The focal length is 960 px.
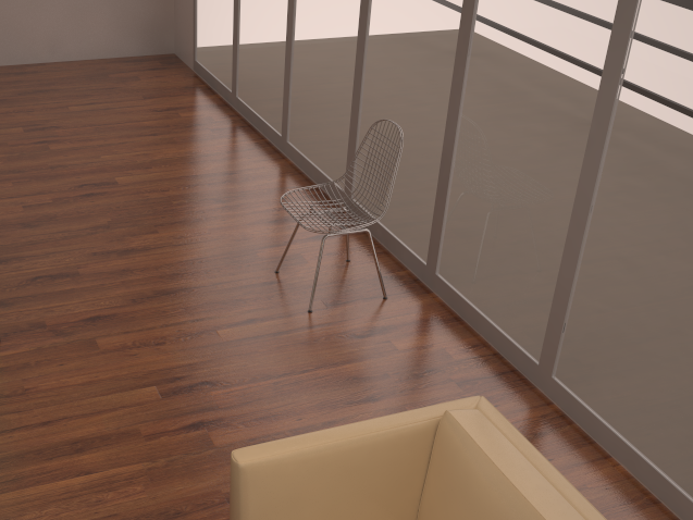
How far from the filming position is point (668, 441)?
12.5 ft

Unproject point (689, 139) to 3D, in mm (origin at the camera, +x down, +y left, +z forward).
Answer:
(-422, -1205, 3524)

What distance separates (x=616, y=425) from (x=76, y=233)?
3211 millimetres

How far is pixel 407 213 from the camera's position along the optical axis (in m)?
5.41

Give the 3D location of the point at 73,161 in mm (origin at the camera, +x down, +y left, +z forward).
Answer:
(-679, 1880, 6521)

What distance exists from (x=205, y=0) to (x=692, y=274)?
17.9 feet

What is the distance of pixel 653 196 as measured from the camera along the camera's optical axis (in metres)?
3.72

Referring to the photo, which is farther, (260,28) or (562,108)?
(260,28)

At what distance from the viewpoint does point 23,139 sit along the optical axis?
6.81m

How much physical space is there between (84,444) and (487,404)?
5.84 ft

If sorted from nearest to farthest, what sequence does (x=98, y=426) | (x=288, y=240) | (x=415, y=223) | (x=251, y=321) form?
(x=98, y=426), (x=251, y=321), (x=415, y=223), (x=288, y=240)

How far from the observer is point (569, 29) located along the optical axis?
4009mm

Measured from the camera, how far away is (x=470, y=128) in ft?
15.5

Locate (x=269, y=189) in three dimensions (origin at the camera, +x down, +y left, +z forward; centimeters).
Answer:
(-46, 51, 634)

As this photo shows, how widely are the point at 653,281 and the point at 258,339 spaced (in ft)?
6.17

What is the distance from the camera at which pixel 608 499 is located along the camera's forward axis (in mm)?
3888

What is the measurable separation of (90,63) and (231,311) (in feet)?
14.6

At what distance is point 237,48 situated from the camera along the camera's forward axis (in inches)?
292

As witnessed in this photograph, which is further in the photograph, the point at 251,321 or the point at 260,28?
the point at 260,28

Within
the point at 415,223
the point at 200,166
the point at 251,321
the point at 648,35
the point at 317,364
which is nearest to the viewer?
the point at 648,35

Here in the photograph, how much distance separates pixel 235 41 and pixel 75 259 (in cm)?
280

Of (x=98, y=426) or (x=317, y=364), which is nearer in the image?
(x=98, y=426)

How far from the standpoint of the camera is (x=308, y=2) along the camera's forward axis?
6178 mm
